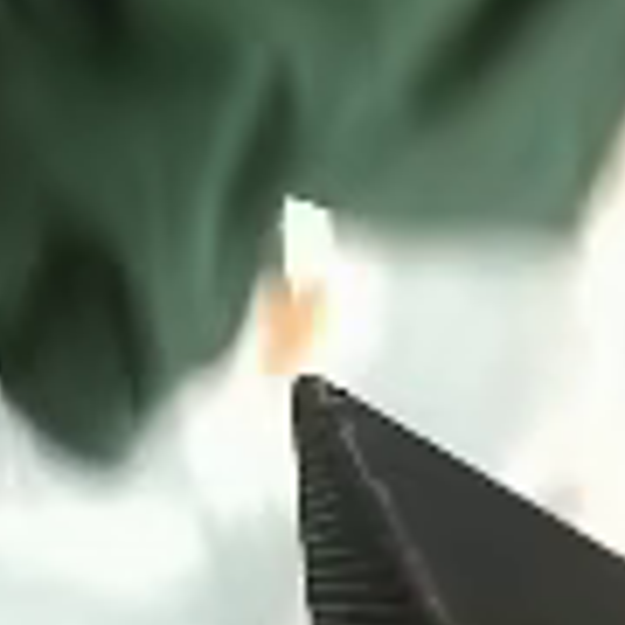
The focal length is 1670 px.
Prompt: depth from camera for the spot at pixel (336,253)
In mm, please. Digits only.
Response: 499

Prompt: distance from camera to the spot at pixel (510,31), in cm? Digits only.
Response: 54.6

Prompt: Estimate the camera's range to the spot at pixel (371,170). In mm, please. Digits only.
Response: 489

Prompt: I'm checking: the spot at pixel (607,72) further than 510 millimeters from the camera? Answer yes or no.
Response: Yes

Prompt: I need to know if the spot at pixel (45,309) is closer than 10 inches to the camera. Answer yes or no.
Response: No

